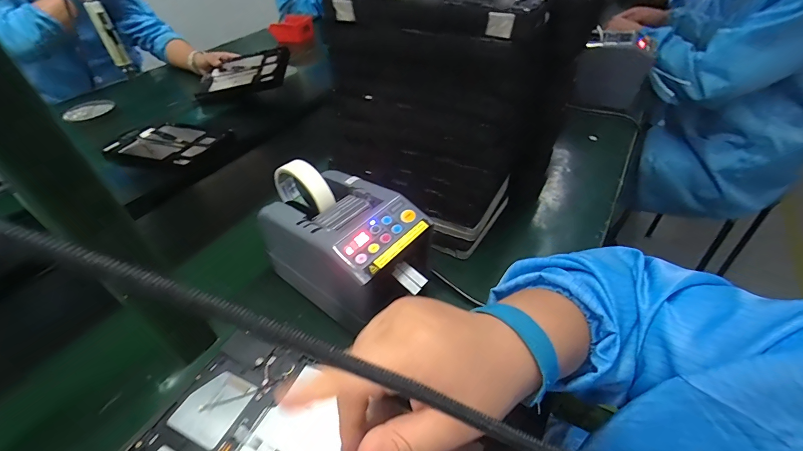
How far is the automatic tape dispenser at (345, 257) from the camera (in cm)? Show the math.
Edge pixels: (273, 175), (420, 292)
True span ≈ 21.4 cm
Span in pixels = √((420 - 273)² + (292 - 175)²) = 188 px
Focal length ≈ 360 px
Depth = focal length × true span / span in pixels = 360 × 21.4 / 188 = 41.0 cm
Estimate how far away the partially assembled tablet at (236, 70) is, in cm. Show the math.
Edge pixels: (200, 85), (288, 65)
True span ≈ 24.4 cm
Span in pixels = √((288 - 200)² + (85 - 65)²) = 90 px
Depth = focal length × true span / span in pixels = 360 × 24.4 / 90 = 97.6 cm
